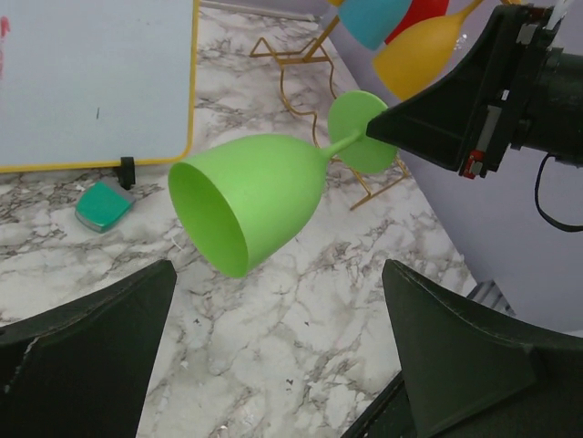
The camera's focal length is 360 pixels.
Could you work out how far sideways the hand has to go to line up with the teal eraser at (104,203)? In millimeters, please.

195mm left

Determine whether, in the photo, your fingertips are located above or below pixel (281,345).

above

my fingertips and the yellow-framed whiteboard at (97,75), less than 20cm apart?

no

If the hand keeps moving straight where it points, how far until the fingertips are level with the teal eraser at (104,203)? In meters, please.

0.178m

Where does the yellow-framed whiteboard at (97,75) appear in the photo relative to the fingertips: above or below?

above

